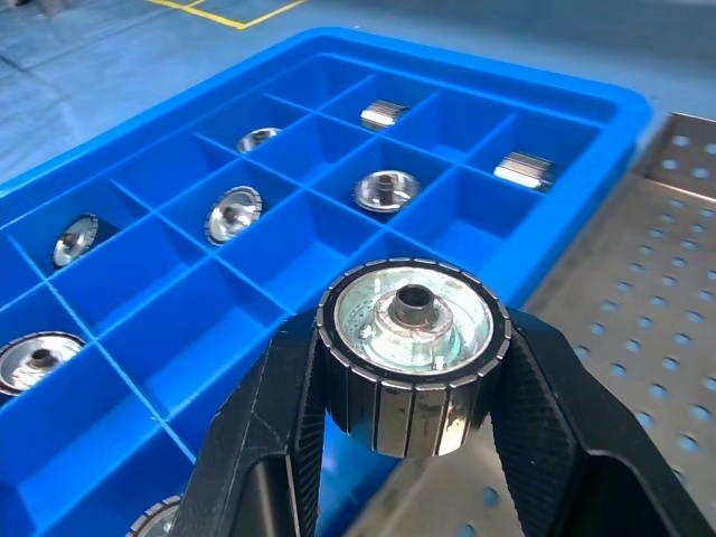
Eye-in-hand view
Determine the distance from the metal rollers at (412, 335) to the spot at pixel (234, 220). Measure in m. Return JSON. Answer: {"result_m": 0.176}
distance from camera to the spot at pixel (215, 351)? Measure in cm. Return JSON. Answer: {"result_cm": 20.8}
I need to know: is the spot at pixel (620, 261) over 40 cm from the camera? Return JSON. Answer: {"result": false}
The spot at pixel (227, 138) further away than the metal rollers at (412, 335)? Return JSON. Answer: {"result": true}
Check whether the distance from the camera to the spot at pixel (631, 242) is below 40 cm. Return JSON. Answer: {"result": true}
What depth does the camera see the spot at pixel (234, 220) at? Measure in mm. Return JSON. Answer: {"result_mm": 235}
